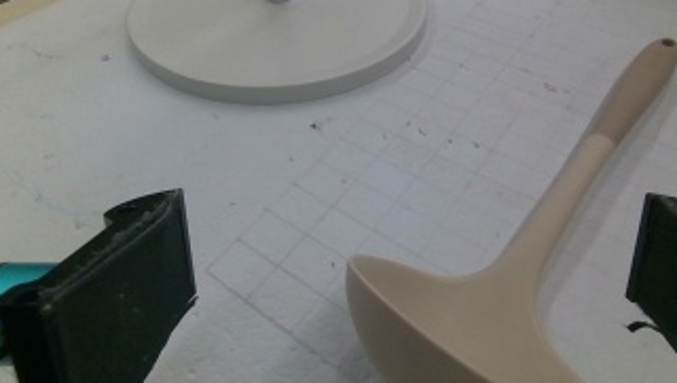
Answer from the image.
pixel (390, 60) vs pixel (115, 345) nearer	pixel (115, 345)
nearer to lens (pixel (187, 39) / pixel (331, 271))	pixel (331, 271)
range to pixel (20, 254)	8.2 inches
pixel (92, 147) camera range	9.9 inches
depth at pixel (290, 199)	8.8 inches
